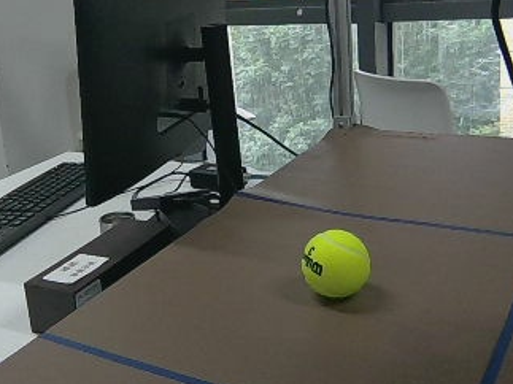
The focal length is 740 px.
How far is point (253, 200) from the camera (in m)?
1.03
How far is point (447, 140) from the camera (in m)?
1.22
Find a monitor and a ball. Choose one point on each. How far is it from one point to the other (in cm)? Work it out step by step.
Monitor: at (150, 11), depth ≈ 106.4 cm
Ball: at (337, 257), depth ≈ 72.3 cm
Offset across the image ≈ 36.5 cm
Depth offset = 106.4 − 72.3 = 34.1 cm
Distance = √(offset across the image² + depth offset²) = √(36.5² + 34.1²) = 50.0 cm
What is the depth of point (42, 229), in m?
1.28
